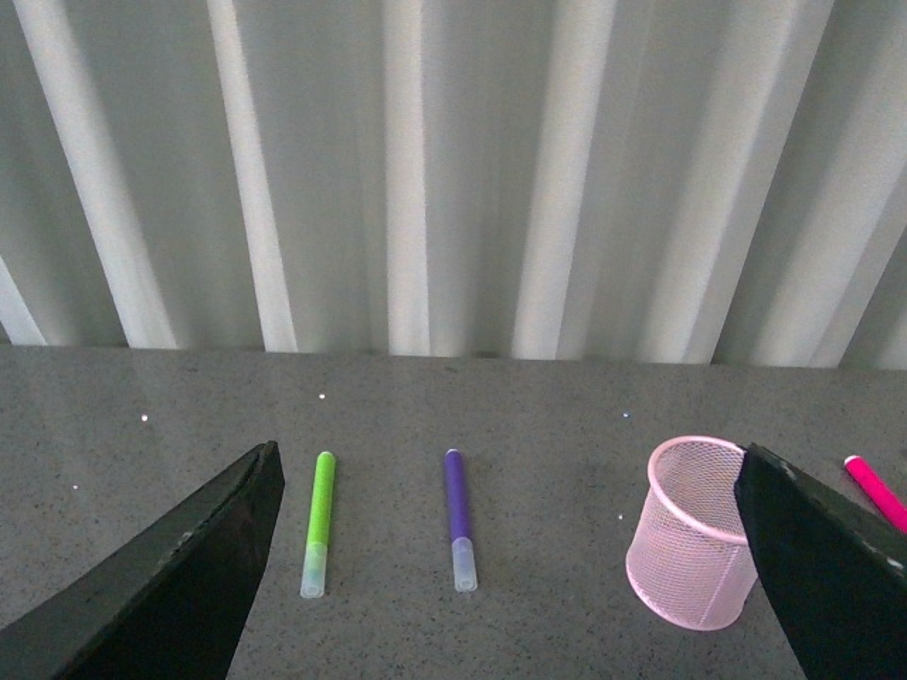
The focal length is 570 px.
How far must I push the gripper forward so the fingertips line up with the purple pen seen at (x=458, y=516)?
Approximately 9.4 in
